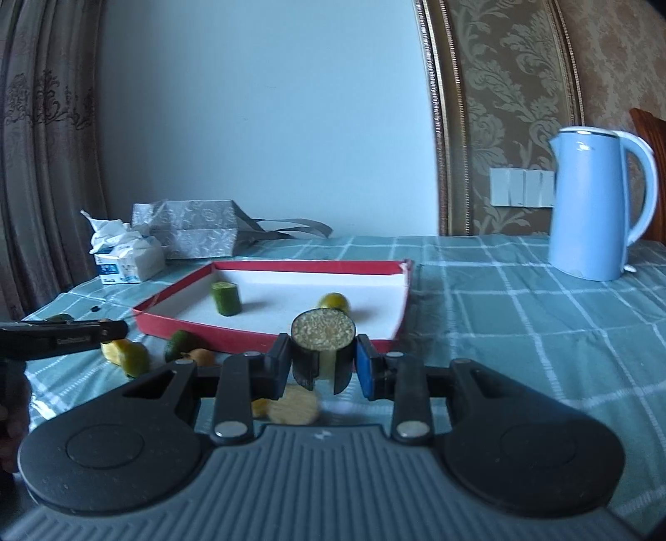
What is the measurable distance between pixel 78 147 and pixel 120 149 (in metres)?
0.213

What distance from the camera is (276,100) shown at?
784mm

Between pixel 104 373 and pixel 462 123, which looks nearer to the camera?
pixel 104 373

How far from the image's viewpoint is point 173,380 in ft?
0.243

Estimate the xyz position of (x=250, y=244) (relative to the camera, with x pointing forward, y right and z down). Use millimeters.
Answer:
(690, -160, -47)

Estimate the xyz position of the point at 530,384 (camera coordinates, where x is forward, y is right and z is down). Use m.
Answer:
(0.199, 0.172, 0.098)

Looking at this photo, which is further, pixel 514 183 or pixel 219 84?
pixel 219 84

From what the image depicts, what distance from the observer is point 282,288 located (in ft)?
1.453

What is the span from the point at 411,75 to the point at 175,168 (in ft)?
2.610

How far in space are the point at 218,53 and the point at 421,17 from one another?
0.615 m

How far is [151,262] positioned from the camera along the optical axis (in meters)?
0.564

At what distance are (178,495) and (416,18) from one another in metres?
0.855

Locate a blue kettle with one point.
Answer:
[595,204]

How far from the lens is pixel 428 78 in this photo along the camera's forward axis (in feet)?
1.906

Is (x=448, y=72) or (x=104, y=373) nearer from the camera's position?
(x=104, y=373)

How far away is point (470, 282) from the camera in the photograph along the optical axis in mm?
397

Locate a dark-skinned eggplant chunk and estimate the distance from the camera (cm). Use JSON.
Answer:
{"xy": [323, 350], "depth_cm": 12.2}

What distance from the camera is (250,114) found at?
817 mm

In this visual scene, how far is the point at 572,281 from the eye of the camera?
349mm
